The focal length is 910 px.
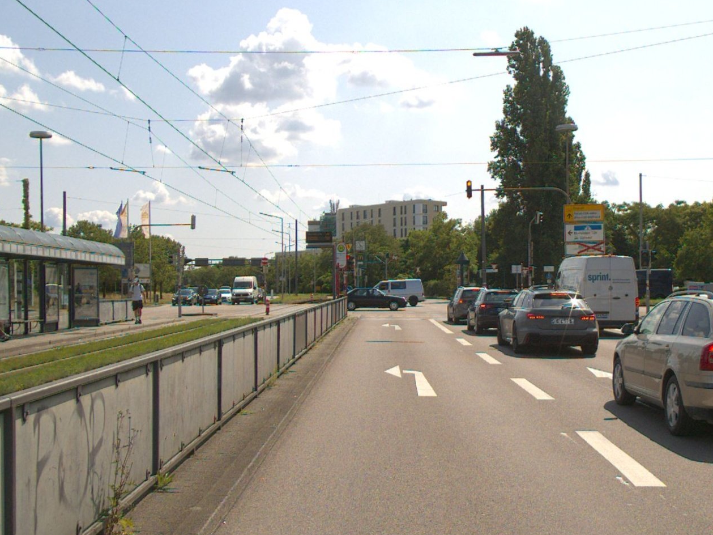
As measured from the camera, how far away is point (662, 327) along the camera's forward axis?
1066 centimetres

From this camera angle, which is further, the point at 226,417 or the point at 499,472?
the point at 226,417

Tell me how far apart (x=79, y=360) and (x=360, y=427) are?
37.3 feet

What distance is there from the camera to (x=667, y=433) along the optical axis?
9389 mm

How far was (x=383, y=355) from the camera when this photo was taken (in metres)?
19.6

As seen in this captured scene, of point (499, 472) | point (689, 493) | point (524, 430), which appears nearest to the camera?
point (689, 493)

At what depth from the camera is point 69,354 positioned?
21849mm

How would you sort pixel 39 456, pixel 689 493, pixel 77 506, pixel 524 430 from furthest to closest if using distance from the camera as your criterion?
1. pixel 524 430
2. pixel 689 493
3. pixel 77 506
4. pixel 39 456

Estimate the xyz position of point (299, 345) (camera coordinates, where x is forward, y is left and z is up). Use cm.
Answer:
(1769, 108, -143)

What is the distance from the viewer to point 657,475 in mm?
7338

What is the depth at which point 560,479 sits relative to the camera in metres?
7.17

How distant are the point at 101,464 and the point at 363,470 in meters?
2.88

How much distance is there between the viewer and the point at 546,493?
22.1 ft

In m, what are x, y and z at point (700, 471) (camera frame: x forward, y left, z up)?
(7.64, -2.93, -1.65)

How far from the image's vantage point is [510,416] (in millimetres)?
10759

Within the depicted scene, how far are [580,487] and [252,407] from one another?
4778 mm

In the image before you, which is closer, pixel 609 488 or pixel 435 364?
pixel 609 488

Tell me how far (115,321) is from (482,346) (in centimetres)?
1884

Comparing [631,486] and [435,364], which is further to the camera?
[435,364]

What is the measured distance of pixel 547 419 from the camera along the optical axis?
1039cm

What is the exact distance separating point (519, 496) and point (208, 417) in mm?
3124

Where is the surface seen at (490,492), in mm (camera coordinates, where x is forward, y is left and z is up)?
(6824, -1012, -1609)

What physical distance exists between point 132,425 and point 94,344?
20.3 m
